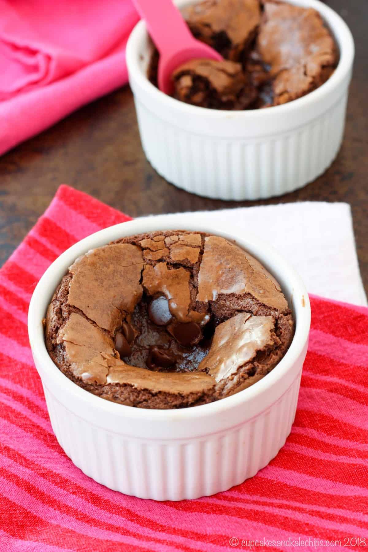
Checking: how far is the gluten-free chocolate brownie dessert at x=166, y=320 from my camera right now, in cm?

37.4 centimetres.

Taking depth into account, what's the distance between the melted chocolate center at x=162, y=339 and the ramekin rim at x=162, y=414, in cm?

5.2 centimetres.

From the camera, how far is the ramekin rim at x=162, y=414, in cm?

32.7 centimetres.

what's the real distance the gluten-free chocolate brownie dessert at x=166, y=320 to the white ramekin at x=180, y=431
Report lengths in cm.

5.4 centimetres.

From where this photo was taken, how far away is the melted chocolate center, in cm?

37.5 centimetres.

Is it more than 21 centimetres from the camera to the white ramekin at x=180, y=431? Reply YES or NO.

YES.

How far back from the lens is point x=59, y=314, in cm?

36.0 centimetres.

Checking: how far is point x=367, y=468 from my camera right now, in cm?

36.0 centimetres.

